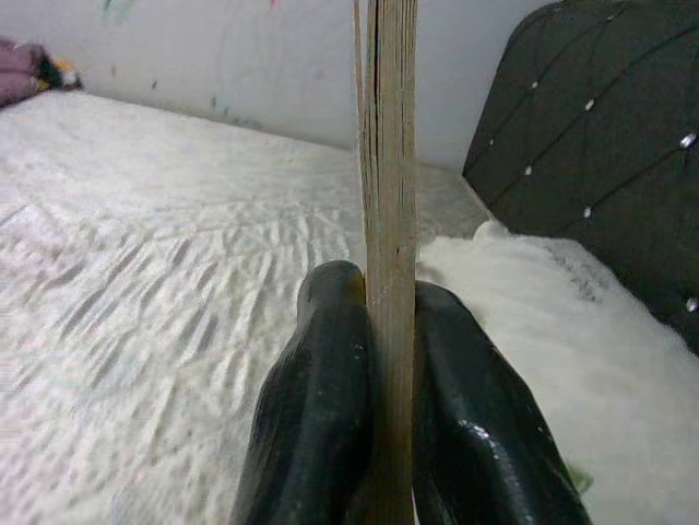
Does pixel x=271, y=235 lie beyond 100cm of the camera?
no
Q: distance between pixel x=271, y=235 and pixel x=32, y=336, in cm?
roughly 42.5cm
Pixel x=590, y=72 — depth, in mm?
904mm, roughly.
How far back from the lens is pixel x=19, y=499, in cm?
Estimated at 37.5cm.
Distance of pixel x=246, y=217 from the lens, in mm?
899mm or so.
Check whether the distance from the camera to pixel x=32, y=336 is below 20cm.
no
